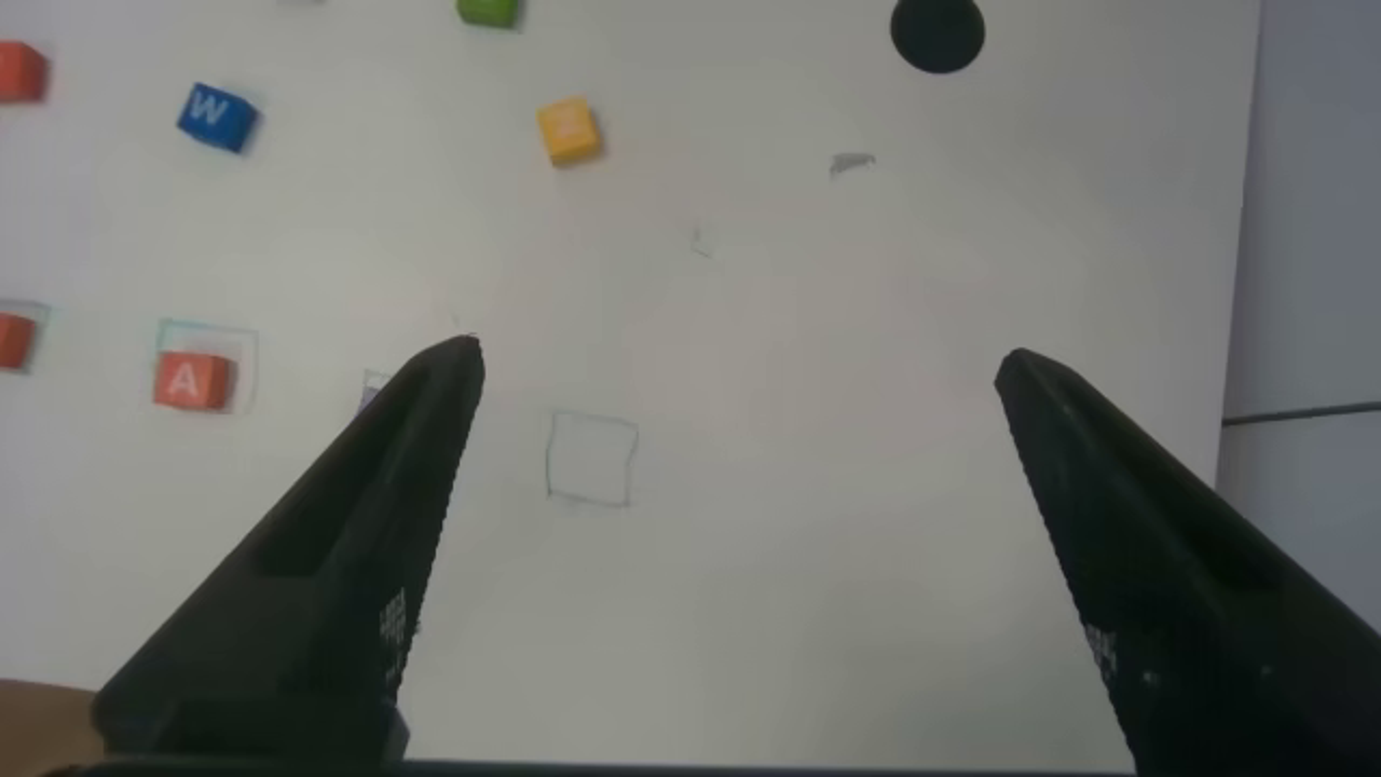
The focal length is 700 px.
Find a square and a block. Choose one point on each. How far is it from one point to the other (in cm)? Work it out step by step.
Square: at (592, 443), depth ~ 40.2 cm
Block: at (219, 117), depth ~ 39.9 cm
Offset in the image plane ~ 28.5 cm
Depth offset = 40.2 - 39.9 = 0.3 cm
Distance = sqrt(offset in the image plane**2 + depth offset**2) = sqrt(28.5**2 + 0.3**2) = 28.5 cm
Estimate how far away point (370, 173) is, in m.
0.41
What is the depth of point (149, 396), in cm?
39.8
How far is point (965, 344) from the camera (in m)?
0.41
